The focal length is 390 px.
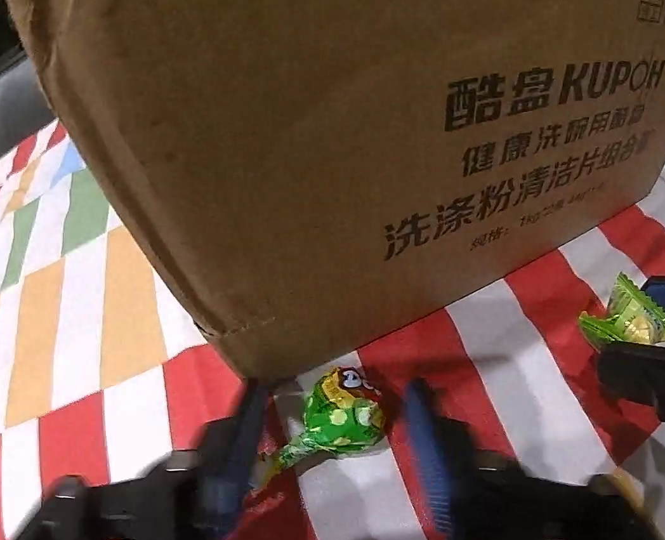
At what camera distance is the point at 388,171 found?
0.078 meters

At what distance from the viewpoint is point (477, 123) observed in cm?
7.7

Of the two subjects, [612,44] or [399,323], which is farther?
[399,323]

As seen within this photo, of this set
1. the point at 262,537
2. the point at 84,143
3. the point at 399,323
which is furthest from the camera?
the point at 399,323

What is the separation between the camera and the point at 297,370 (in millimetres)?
128

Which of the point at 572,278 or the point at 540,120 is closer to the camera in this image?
the point at 540,120

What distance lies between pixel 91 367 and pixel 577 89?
20.8cm

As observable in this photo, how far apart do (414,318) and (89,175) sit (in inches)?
10.82

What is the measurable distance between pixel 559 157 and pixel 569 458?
95 mm

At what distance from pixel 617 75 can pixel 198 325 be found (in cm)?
13.7

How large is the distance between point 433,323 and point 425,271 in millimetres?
32

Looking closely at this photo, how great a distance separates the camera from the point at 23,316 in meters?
0.177

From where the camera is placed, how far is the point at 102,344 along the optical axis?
0.511 feet

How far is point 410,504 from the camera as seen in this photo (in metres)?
0.101

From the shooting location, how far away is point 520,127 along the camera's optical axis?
83 millimetres

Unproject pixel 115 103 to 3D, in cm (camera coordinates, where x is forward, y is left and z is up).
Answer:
(4.6, 3.1, 2.4)

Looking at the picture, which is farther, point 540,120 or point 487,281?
point 487,281

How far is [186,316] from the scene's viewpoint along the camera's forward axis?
0.520 feet

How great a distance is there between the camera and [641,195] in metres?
0.159

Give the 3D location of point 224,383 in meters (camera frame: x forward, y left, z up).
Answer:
(0.136, 0.040, -0.042)

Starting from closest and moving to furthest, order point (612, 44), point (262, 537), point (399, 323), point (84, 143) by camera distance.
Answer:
point (84, 143) → point (612, 44) → point (262, 537) → point (399, 323)

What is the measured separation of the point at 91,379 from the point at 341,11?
168mm

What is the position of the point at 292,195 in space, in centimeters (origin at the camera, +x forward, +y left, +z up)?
(7.2, 0.8, 1.4)
